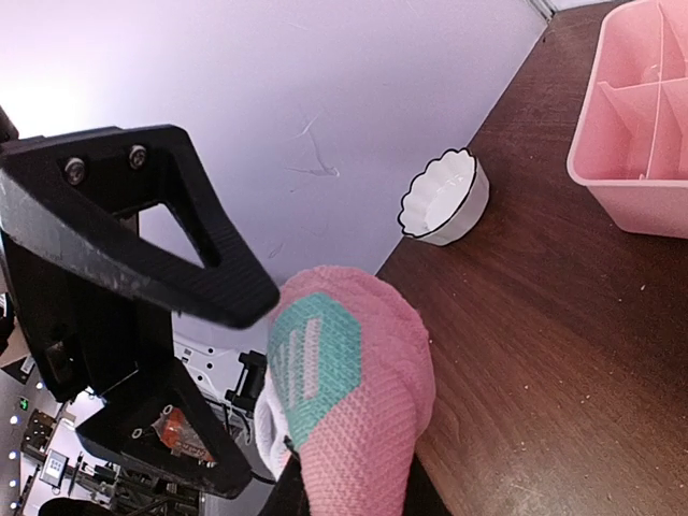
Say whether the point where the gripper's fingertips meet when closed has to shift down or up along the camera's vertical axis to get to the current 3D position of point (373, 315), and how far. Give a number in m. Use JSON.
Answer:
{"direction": "up", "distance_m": 0.039}

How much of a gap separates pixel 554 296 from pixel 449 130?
1.266 feet

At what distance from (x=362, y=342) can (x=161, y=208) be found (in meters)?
0.55

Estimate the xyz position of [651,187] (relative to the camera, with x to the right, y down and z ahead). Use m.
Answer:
(0.190, -0.043, 0.171)

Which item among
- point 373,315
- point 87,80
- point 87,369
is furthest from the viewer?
point 87,80

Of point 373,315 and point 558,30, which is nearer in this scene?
point 373,315

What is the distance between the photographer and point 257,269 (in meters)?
0.08

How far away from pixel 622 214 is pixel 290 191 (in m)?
0.46

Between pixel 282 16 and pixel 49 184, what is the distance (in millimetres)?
522

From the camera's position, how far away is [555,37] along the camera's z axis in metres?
0.46

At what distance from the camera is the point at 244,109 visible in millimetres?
504

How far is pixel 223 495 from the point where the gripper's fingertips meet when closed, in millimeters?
65

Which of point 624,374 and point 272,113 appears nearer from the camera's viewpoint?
point 624,374

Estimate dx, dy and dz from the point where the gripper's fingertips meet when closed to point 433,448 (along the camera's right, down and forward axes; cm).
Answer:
(8.0, 13.2, 22.1)

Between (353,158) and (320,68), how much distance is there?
0.504ft

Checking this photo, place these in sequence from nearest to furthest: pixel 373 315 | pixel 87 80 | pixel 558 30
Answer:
pixel 373 315 < pixel 87 80 < pixel 558 30

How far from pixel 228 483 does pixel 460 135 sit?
609 millimetres

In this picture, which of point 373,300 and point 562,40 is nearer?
point 373,300

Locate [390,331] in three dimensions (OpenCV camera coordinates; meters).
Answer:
(0.010, 0.019, 0.089)

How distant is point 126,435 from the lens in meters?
0.12

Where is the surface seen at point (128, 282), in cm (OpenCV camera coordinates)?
(-4.7, 0.6, 6.7)

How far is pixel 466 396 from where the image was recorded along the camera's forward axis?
31.9 centimetres

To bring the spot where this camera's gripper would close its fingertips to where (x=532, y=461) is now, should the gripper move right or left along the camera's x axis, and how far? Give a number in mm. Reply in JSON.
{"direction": "right", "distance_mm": 140}

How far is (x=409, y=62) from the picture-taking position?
52.9 centimetres

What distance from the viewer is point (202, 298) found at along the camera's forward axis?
69 millimetres

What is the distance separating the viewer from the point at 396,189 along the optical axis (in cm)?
60.5

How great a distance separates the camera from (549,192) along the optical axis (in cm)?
35.1
